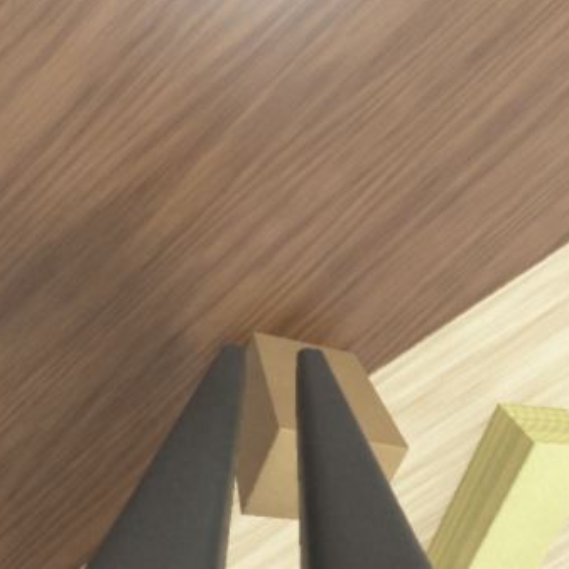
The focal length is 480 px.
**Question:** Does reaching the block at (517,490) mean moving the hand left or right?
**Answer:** right

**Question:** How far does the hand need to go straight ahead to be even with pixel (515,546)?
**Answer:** 5.9 centimeters

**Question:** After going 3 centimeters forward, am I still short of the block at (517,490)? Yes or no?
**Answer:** yes

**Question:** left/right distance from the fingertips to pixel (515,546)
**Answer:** 11.0 centimeters right

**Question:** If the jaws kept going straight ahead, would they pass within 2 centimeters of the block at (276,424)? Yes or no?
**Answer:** no

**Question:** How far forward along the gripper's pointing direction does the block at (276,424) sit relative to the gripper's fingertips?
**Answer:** 1.5 centimeters

